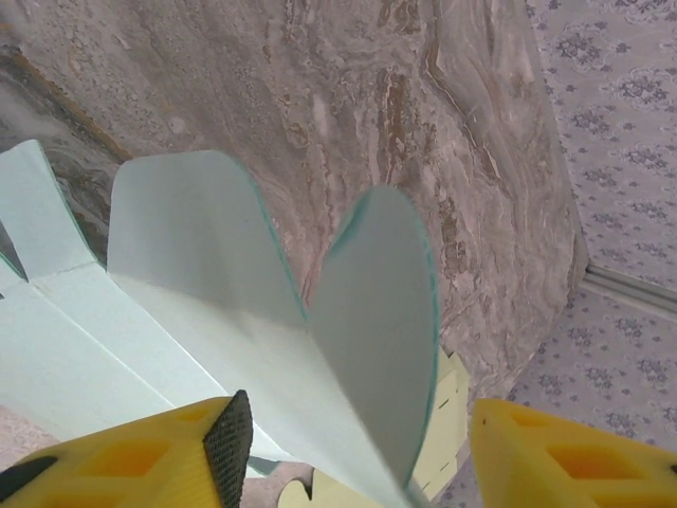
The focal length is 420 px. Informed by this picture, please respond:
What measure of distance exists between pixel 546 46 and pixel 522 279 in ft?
1.104

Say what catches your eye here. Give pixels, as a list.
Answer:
- box (189, 265)

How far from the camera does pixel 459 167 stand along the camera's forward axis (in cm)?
46.8

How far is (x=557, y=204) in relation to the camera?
648mm

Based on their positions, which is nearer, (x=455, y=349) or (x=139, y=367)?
(x=139, y=367)

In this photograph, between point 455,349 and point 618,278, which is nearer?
point 455,349

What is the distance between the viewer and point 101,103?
243mm

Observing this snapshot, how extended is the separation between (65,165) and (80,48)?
0.066m

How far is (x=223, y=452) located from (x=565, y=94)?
1.996 feet

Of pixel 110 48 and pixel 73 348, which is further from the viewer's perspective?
pixel 110 48

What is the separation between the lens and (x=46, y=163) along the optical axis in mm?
137

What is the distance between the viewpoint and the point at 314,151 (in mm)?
345

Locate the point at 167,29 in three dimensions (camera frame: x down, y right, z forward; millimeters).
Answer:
(-138, -108, 251)

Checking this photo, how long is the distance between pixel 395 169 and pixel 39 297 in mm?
314

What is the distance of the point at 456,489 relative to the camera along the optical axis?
0.780 m

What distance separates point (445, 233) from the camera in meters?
0.493

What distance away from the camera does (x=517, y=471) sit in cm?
6.7

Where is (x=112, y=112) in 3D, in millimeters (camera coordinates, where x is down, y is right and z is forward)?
(-86, -139, 248)
